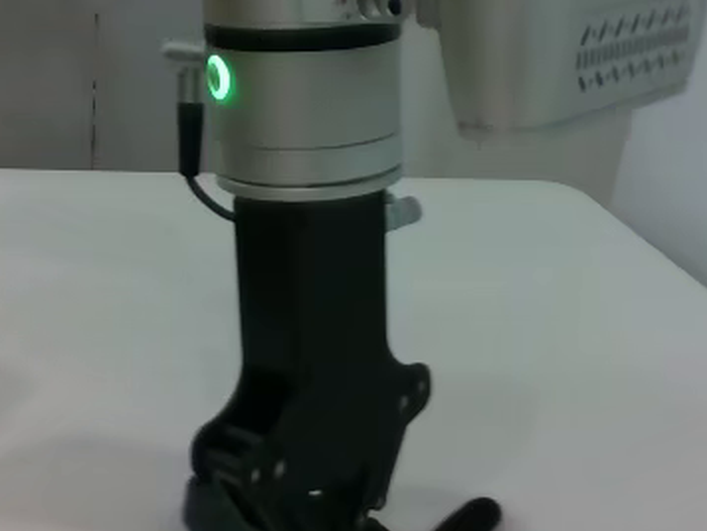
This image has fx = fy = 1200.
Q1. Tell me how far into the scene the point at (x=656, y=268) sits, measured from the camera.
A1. 30.2 in

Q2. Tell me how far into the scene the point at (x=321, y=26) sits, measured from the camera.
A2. 12.3 in

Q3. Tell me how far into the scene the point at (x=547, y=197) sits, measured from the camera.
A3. 33.8 in

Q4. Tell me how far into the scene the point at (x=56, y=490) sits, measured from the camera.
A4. 18.7 in

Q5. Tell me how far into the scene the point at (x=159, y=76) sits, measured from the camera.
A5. 63.2 in

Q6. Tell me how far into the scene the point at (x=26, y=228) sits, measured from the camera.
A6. 27.2 in

